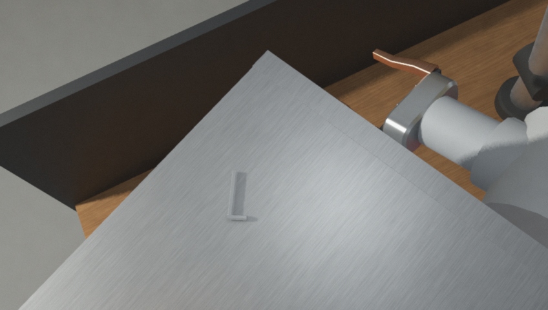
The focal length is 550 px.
Between the spot at column 391, row 86 and the spot at column 119, row 283, the lens is nearest to the spot at column 119, row 283.
The camera sees the spot at column 505, row 76 at a depth of 41.5 inches.
The distance from the camera to the spot at column 515, row 6 is 43.6 inches.
The distance between the camera and the spot at column 480, row 284 comes out to 12.5 inches.
Measured point to point, the spot at column 480, row 284 and the spot at column 331, row 196 are 4.0 inches apart.
Relative to the camera, the spot at column 229, row 296 sits at a depth of 13.1 inches.
